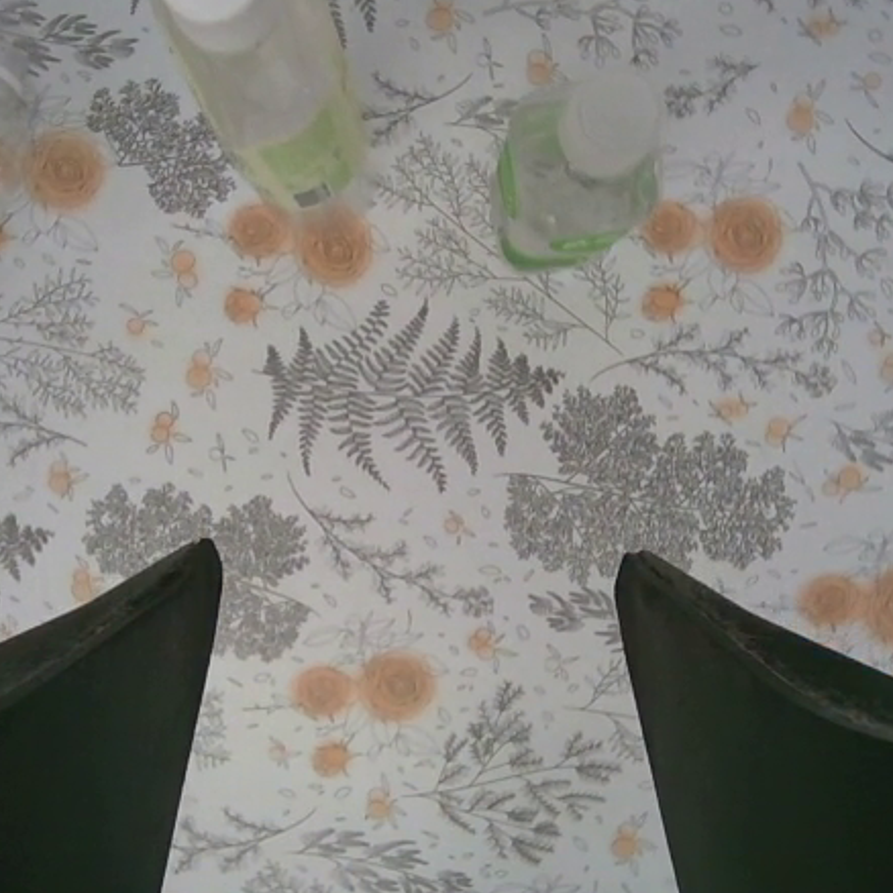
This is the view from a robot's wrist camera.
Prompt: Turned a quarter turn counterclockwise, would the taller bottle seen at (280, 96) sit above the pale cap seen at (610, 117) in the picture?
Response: no

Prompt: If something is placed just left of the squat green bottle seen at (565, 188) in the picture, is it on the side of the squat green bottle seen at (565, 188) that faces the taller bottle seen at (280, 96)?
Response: yes

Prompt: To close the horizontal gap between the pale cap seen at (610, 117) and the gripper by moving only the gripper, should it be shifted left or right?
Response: right

